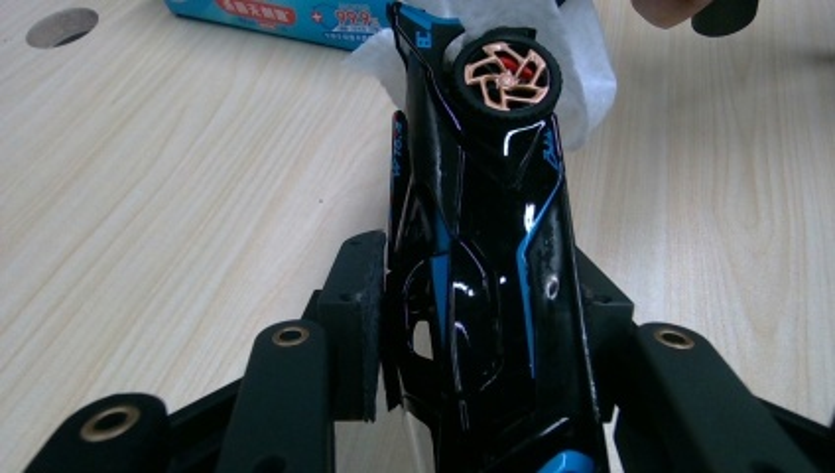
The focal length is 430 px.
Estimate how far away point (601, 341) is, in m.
0.07
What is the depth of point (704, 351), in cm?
6.5
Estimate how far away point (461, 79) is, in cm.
7.9
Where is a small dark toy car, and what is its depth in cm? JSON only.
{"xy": [497, 391], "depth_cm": 7.0}
